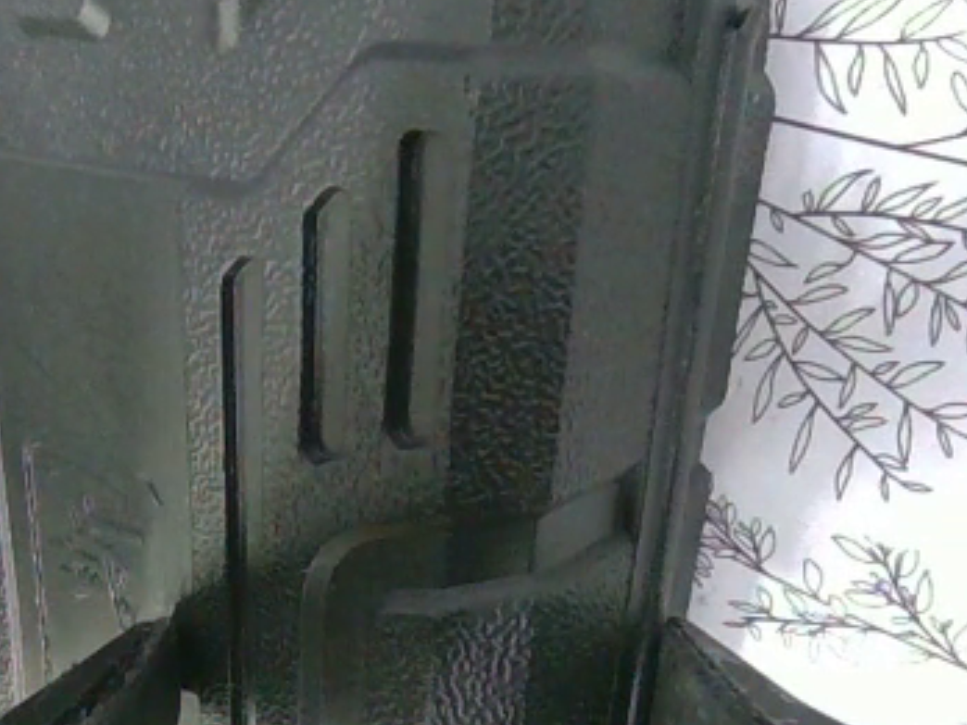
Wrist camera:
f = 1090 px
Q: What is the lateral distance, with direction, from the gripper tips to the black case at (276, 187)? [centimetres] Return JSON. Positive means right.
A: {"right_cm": -1.4}
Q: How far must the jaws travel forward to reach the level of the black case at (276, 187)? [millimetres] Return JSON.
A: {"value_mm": 14}
